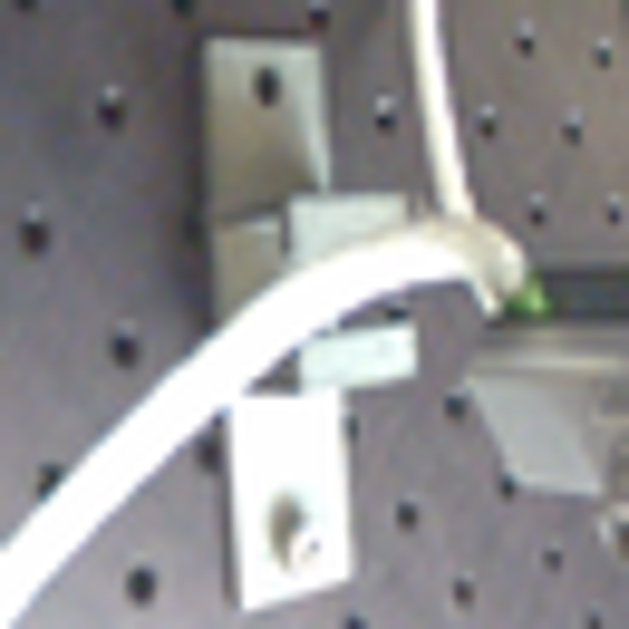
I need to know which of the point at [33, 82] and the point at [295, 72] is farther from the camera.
point at [295, 72]
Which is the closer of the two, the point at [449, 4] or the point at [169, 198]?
point at [169, 198]
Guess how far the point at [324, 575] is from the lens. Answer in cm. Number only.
21.7
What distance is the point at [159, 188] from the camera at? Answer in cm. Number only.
20.2
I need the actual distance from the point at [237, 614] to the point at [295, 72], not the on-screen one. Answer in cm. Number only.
8.7
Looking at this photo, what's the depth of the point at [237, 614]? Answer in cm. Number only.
20.8
